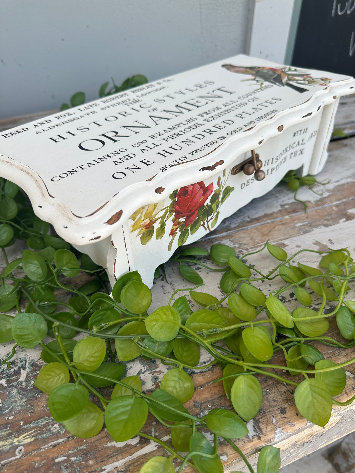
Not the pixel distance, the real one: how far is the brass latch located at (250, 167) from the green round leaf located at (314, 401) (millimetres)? 208 millimetres.
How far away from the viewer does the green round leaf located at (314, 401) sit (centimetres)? 28.9 centimetres.
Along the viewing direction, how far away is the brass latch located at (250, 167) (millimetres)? 405 millimetres.
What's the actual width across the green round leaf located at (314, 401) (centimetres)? 2.4 centimetres.
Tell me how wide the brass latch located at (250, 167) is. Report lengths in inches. 1.1 inches.
